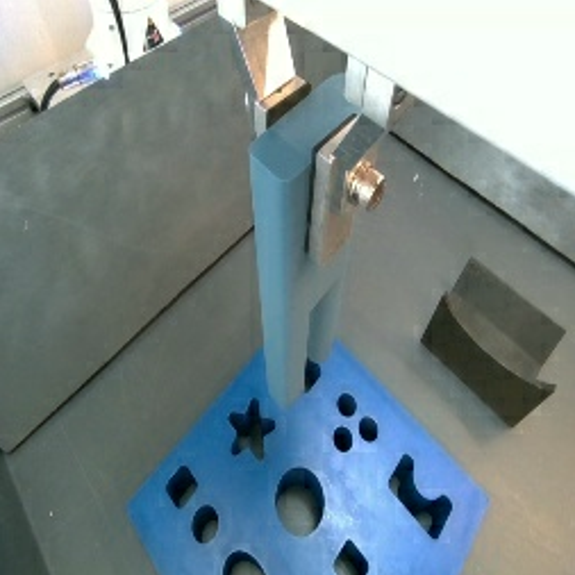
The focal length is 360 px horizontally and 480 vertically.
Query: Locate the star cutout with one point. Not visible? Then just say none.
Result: (251, 426)
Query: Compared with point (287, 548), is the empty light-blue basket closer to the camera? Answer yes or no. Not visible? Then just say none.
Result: none
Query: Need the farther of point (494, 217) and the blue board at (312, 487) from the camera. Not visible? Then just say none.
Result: Point (494, 217)
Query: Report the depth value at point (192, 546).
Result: Approximately 290 mm
